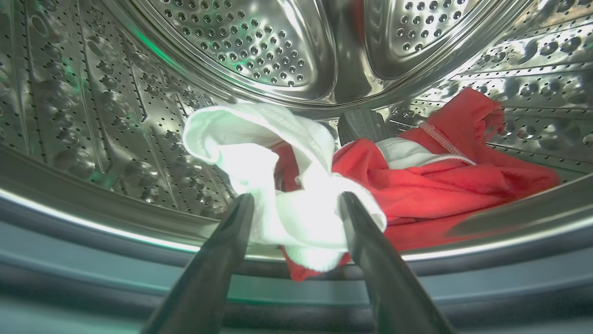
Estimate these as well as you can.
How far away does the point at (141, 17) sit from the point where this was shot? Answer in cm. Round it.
27
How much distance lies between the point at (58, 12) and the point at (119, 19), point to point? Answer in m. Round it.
0.06
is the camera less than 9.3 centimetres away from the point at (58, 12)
No.
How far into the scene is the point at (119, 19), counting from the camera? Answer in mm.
260
